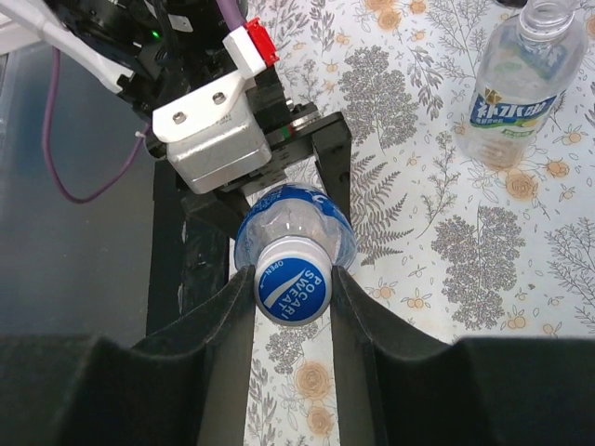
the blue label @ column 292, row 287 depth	132 mm
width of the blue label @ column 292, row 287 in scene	24 mm
